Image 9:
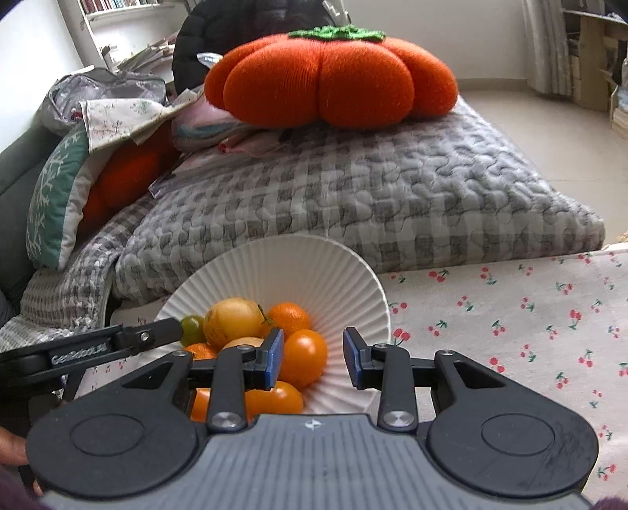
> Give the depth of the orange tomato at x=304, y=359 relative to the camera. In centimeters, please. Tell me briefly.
Roughly 17.4 cm.
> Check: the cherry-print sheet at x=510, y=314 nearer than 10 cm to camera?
no
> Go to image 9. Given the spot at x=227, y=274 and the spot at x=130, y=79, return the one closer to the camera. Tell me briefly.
The spot at x=227, y=274, by the look of it.
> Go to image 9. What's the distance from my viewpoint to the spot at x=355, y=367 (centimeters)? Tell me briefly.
9.9 cm.
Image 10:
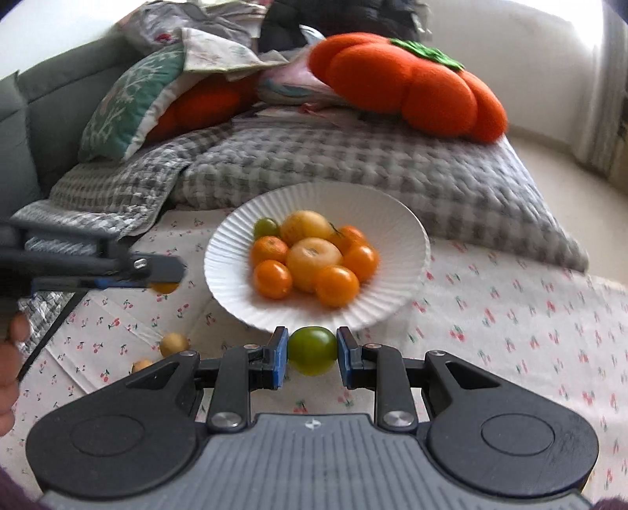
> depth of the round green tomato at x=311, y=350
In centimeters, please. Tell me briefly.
Somewhere near 12.9 cm.
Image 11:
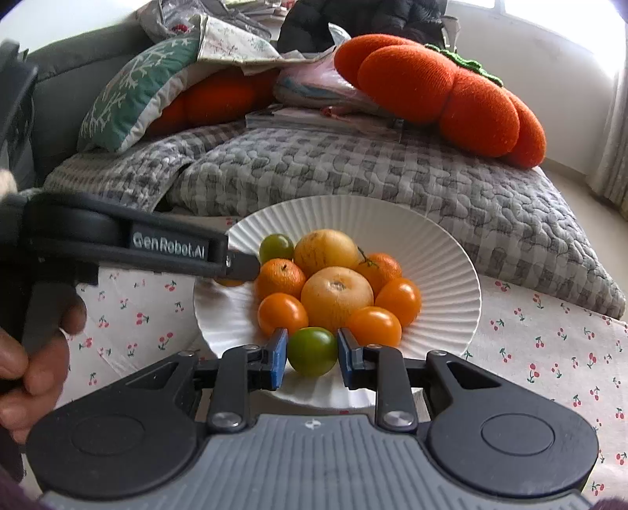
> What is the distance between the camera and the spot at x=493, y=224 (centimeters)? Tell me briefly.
Looks like 24.4 cm.
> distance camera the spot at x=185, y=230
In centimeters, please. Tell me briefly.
9.8 cm from the camera.
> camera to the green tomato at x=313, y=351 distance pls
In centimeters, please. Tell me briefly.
Depth: 13.1 cm.
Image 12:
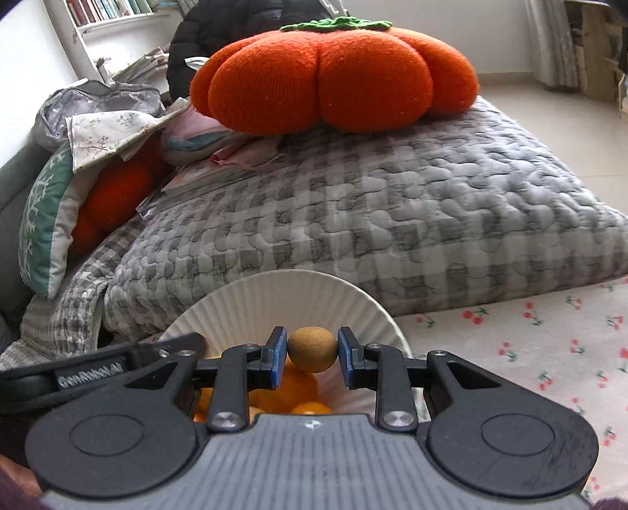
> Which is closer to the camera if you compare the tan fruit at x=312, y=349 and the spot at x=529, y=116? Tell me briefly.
Should be the tan fruit at x=312, y=349.
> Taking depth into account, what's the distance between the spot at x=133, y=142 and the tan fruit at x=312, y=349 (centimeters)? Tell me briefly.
Looks like 45.7 cm.
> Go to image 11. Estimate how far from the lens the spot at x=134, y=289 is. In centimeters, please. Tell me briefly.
26.1 cm from the camera.
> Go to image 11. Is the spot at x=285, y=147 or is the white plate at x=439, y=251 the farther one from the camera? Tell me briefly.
The spot at x=285, y=147.
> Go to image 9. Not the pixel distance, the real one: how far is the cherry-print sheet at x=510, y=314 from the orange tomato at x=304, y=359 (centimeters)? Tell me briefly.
It's about 15.8 cm.
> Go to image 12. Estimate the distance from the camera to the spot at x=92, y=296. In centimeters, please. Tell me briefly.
The depth is 30.1 cm.
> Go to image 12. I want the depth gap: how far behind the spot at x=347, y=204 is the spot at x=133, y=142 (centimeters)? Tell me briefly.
About 17.0 cm further away.
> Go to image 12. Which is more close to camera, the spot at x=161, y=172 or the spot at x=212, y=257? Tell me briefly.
Looks like the spot at x=212, y=257.
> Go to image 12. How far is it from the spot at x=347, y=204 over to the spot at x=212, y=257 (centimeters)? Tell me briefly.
Just about 12.3 cm.
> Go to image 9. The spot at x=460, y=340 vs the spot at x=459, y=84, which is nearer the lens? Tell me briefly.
The spot at x=460, y=340.
